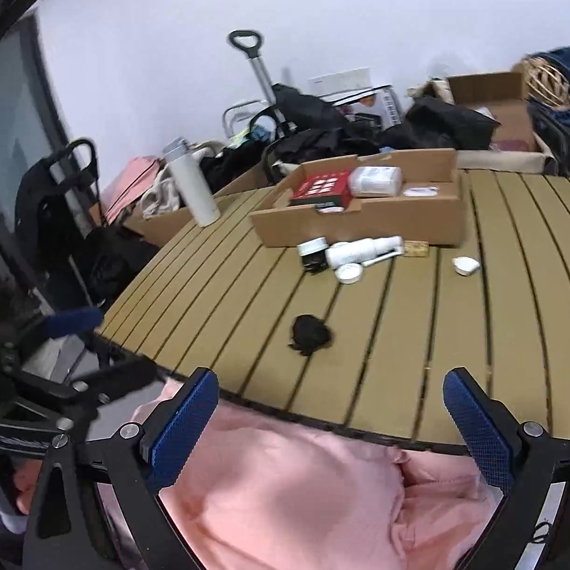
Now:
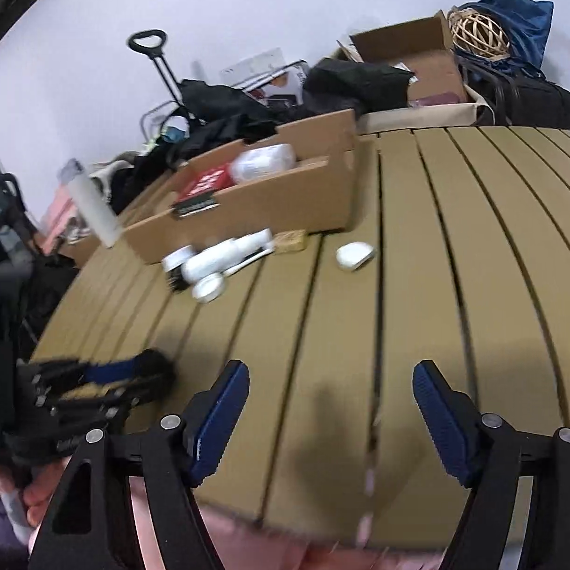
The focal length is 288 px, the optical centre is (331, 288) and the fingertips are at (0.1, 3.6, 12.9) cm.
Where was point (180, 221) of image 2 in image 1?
[318, 217]
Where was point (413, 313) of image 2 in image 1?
[508, 308]
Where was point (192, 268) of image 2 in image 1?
[333, 256]
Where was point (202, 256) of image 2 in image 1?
[342, 248]
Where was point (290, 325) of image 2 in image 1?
[425, 310]
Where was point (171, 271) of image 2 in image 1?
[306, 256]
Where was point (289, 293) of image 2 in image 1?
[420, 285]
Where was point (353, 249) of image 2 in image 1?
[464, 261]
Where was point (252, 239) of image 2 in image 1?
[387, 241]
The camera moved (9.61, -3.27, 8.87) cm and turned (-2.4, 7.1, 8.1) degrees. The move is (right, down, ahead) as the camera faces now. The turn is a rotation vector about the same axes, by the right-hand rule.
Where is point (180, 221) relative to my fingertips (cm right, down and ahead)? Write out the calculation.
In image 1: (318, 217)
Lens distortion: too large to triangulate
Estimated depth ≈ 29.0 cm
Right of the camera ≈ -17.2 cm
Down from the camera ≈ -7.6 cm
Offset = (right, down, depth) − fingertips = (-17.2, -7.6, 29.0) − (0.1, 3.6, 12.9) = (-17.3, -11.2, 16.1) cm
If I closed now, would that point be between the fingertips? no
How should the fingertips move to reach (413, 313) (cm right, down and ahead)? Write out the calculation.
In image 1: (508, 308)
Lens distortion: too large to triangulate
Estimated depth ≈ 19.5 cm
Right of the camera ≈ 5.8 cm
Down from the camera ≈ 1.7 cm
Offset = (right, down, depth) − fingertips = (5.8, 1.7, 19.5) − (0.1, 3.6, 12.9) = (5.7, -1.9, 6.6) cm
If I closed now, would that point be between the fingertips? no
